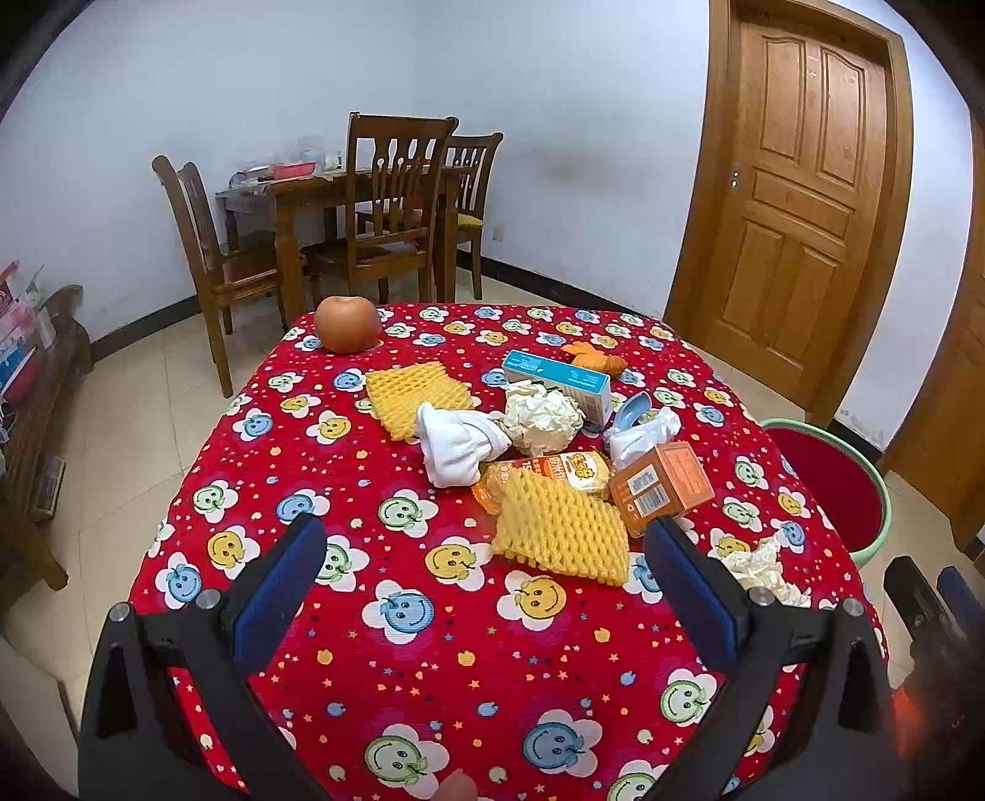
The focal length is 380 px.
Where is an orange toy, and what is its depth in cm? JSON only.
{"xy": [576, 349], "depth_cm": 40.1}
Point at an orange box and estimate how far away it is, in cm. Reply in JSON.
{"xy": [665, 482], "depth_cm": 19.9}
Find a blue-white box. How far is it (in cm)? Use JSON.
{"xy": [586, 387], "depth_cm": 27.7}
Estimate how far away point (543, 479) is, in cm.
23.0
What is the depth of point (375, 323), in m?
0.405
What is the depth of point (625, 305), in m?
1.816
